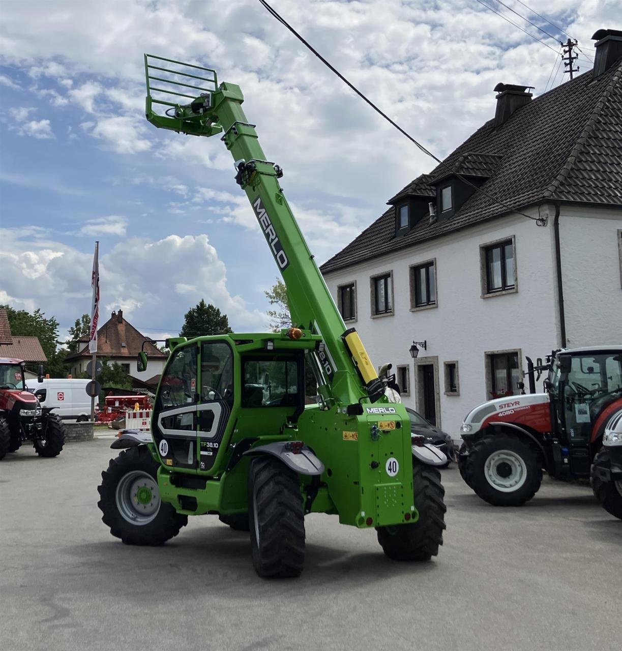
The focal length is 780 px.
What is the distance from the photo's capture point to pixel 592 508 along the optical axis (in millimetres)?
11055

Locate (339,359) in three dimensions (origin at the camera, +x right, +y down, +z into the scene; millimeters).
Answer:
(267, 322, 7332)

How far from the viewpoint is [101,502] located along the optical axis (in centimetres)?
873

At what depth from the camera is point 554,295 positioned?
18.2m

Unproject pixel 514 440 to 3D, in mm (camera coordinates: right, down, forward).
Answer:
(3020, 1702, 11617)

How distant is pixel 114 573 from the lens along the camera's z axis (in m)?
7.01

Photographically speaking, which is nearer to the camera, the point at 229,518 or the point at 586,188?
the point at 229,518

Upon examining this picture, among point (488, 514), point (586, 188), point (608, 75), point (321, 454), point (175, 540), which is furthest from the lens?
point (608, 75)

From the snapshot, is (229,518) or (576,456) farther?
(576,456)

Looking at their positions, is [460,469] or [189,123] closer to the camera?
[189,123]

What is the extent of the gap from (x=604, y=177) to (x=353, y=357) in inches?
569

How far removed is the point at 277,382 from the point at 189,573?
1.98 metres

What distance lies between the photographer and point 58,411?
110ft

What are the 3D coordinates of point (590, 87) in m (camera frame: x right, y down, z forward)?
(8.28, -7.05, 23.16)

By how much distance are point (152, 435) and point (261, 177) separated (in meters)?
3.02

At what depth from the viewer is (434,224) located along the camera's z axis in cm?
2403

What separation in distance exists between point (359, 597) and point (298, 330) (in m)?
2.36

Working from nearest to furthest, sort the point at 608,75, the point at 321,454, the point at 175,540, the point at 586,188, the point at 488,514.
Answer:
the point at 321,454
the point at 175,540
the point at 488,514
the point at 586,188
the point at 608,75

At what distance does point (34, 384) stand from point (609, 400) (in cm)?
2674

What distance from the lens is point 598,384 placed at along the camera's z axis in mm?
11688

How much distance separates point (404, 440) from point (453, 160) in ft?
72.7

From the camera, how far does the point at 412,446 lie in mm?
7484

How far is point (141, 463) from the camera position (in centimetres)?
865
